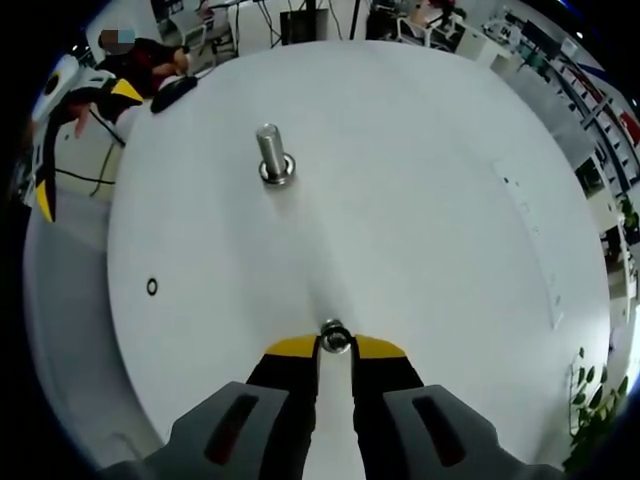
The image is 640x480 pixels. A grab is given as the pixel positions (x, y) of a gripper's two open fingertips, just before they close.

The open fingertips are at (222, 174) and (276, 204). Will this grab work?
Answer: No

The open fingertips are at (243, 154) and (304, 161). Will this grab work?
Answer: Yes

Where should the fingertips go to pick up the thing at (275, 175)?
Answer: [[251, 162], [295, 149]]

